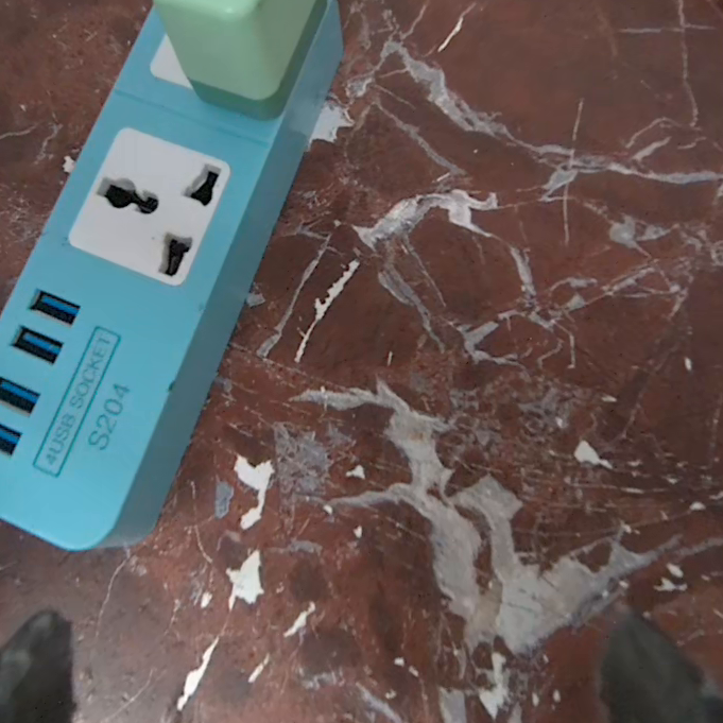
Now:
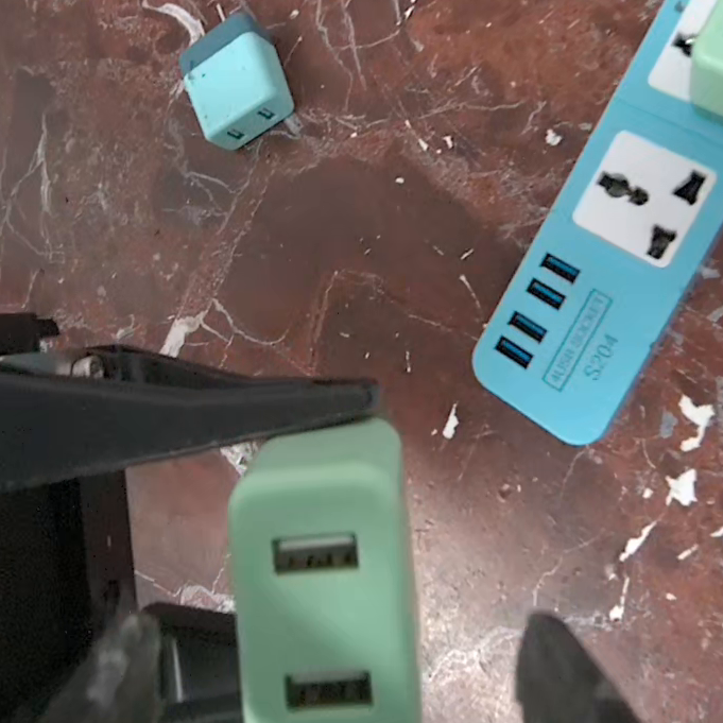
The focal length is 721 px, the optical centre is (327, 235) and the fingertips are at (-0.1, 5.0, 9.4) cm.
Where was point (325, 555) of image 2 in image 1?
out of view
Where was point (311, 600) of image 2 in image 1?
out of view
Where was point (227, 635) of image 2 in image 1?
out of view
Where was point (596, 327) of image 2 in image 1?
[101, 377]
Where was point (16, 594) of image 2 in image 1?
out of view
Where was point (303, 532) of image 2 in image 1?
out of view
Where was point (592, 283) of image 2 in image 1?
[95, 320]
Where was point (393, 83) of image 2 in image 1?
out of view
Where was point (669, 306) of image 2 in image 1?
[193, 335]
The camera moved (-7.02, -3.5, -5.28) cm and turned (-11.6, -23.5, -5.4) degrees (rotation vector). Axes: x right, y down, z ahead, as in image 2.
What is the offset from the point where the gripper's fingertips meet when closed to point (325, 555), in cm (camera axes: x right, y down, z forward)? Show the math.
Match in image 1: out of view, so can't triangulate
Estimated depth ≈ 10.5 cm
Right of the camera ≈ 0.0 cm
Down from the camera ≈ 4.4 cm
Offset = (right, down, depth) − fingertips = (0.0, 4.4, 10.5) − (-0.1, 5.0, 9.4) = (0.1, -0.6, 1.1) cm
Between the fingers? maybe
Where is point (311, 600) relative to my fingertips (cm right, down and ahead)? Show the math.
Match in image 1: out of view, so can't triangulate
Estimated depth ≈ 10.3 cm
Right of the camera ≈ -0.2 cm
Down from the camera ≈ 4.9 cm
Offset = (right, down, depth) − fingertips = (-0.2, 4.9, 10.3) − (-0.1, 5.0, 9.4) = (-0.1, -0.1, 0.9) cm
Between the fingers? maybe
